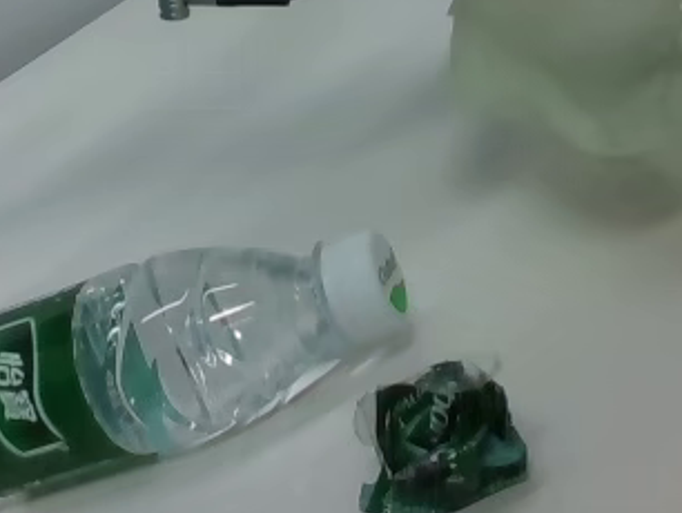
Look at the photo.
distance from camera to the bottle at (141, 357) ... 413 mm
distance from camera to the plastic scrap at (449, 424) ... 364 mm
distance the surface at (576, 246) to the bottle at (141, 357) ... 142 mm
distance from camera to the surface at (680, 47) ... 495 mm
